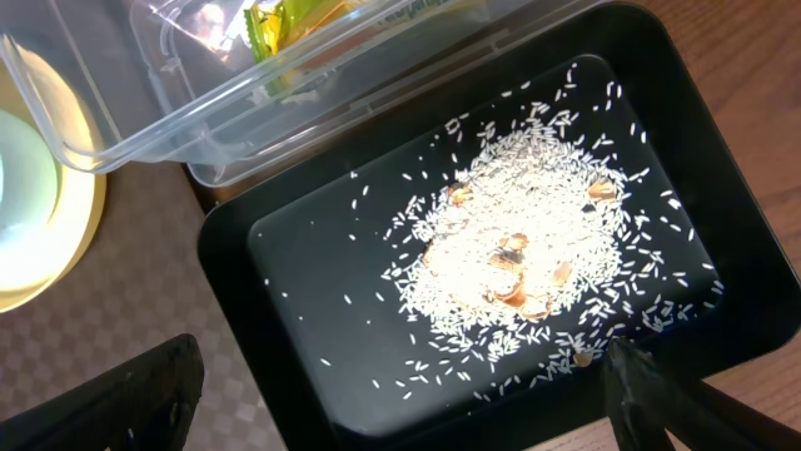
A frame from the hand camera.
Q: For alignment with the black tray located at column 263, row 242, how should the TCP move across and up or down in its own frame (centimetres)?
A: 8.8 centimetres left and 5.0 centimetres down
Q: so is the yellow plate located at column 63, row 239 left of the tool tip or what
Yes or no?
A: yes
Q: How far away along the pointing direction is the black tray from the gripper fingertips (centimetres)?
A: 16.4 centimetres
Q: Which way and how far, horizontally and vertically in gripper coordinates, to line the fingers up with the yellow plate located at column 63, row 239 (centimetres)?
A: 23.0 centimetres left and 5.4 centimetres down
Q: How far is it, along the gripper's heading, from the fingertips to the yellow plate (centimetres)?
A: 17.3 centimetres
